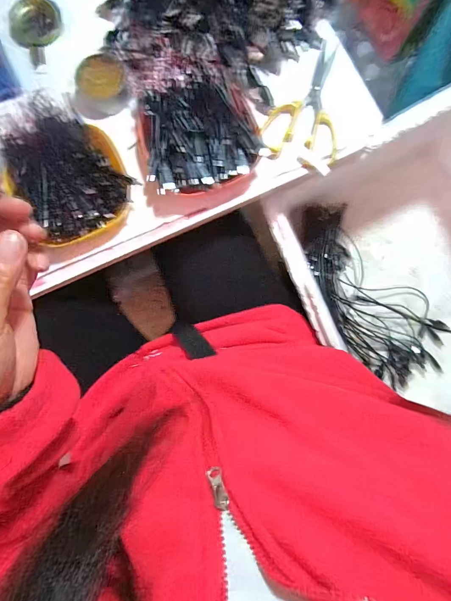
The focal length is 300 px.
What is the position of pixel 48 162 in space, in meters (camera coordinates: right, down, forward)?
(-0.194, -0.151, 0.327)

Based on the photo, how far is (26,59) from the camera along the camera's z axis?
0.403 meters

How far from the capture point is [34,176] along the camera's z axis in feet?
1.055

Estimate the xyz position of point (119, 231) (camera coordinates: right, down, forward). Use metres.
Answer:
(-0.132, -0.086, 0.369)

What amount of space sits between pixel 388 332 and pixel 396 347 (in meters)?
0.037

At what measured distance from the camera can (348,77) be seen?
40.3cm

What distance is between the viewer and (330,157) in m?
0.382

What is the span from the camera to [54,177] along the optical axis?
1.061ft

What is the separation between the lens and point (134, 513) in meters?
0.206

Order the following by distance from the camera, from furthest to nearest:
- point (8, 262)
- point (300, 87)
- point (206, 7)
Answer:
point (300, 87) > point (206, 7) > point (8, 262)

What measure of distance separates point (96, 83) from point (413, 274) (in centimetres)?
62.5

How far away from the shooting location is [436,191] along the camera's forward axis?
56.5 cm

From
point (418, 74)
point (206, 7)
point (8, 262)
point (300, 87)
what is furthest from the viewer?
point (418, 74)

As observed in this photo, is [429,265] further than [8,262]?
Yes

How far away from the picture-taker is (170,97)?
34.1 centimetres

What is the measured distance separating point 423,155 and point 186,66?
1.499 ft

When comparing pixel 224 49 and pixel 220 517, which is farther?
pixel 224 49

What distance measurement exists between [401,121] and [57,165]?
0.430 meters

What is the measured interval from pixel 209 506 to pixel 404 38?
0.917 m

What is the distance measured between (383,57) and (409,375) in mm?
720

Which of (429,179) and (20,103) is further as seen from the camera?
(429,179)

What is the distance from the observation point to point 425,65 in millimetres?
527

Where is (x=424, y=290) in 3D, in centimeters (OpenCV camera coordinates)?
(39.9, -2.0, 59.5)
